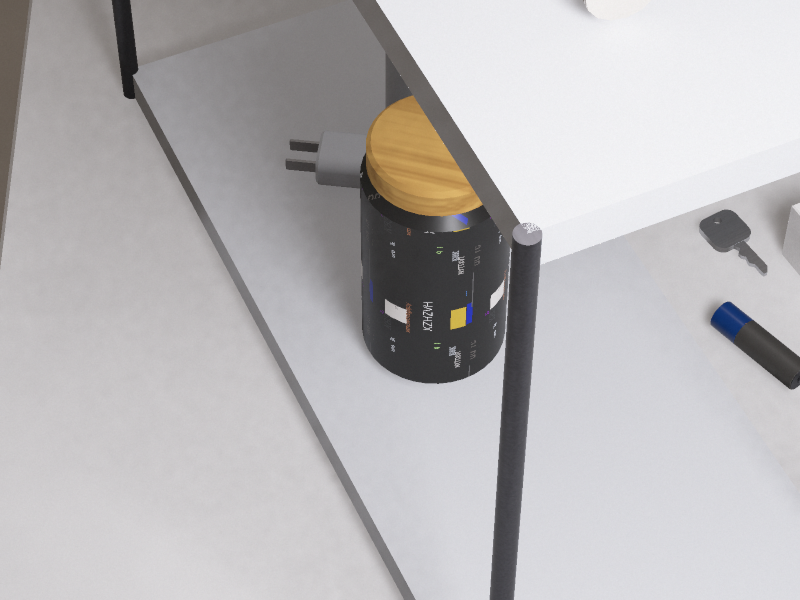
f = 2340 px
### Work out how far the jar near (427, 255) is from the camera's viewpoint.
Looking through the camera, the jar near (427, 255) is about 38.3 inches away.

### Work out how far the key near (731, 237) is from the camera's viewpoint.
Looking through the camera, the key near (731, 237) is about 44.1 inches away.

### Work out how far the charger near (332, 158) is from the camera's viewpoint.
Looking through the camera, the charger near (332, 158) is about 43.7 inches away.

### Work out how far the surface at (362, 258) is from the camera's viewpoint.
Looking through the camera, the surface at (362, 258) is about 39.9 inches away.

### Work out how far the surface at (621, 257) is from the camera's viewpoint.
Looking through the camera, the surface at (621, 257) is about 43.1 inches away.

